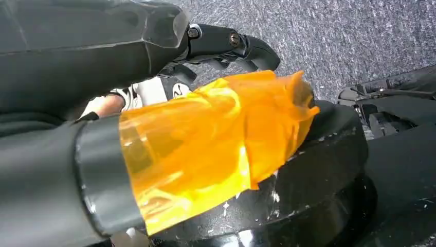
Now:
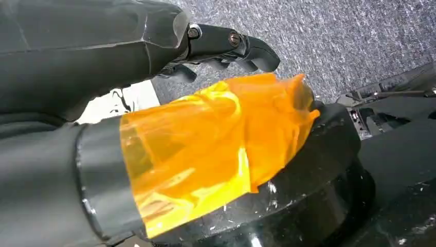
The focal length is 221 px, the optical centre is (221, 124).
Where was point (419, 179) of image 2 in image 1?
[423, 195]
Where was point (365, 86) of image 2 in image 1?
[372, 81]
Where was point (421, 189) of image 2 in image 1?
[425, 205]
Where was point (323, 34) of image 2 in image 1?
[336, 22]
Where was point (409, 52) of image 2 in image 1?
[422, 49]
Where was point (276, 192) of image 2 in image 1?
[279, 202]
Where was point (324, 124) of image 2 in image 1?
[336, 133]
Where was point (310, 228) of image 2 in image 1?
[309, 237]
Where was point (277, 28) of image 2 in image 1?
[289, 11]
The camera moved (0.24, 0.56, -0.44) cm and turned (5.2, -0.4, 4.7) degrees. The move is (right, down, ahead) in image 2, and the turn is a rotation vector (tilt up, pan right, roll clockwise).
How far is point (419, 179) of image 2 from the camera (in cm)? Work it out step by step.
Same point in image 1: (423, 195)
Lens distortion: small
With the camera's turn undone = (423, 195) rotated by (-5.2, 0.4, -4.7) degrees = (438, 201)
Shift in y = 201 - 179 = 22 px
Pixels from centre = 201 - 124 = 77 px
Depth = (focal length · move down - pixels from centre · move ahead) / shift = (221 · 0.56 - 77 · (-0.44)) / 22 = (123.76 - (-33.88)) / 22 = 157.64 / 22 = 7.2 cm
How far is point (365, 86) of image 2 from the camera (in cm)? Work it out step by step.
Same point in image 1: (372, 81)
Lens distortion: small
With the camera's turn undone = (372, 81) rotated by (-5.2, 0.4, -4.7) degrees = (369, 89)
Shift in x = 369 - 365 = 4 px, too small to triangulate
Depth by eye ≈ 40.6 cm
